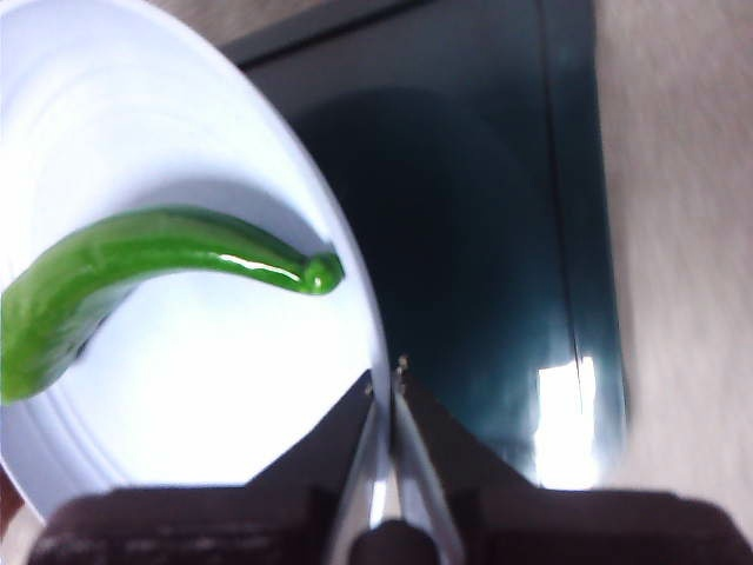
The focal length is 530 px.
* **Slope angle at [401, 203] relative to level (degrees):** 1 deg
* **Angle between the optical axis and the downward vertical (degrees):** 31 deg
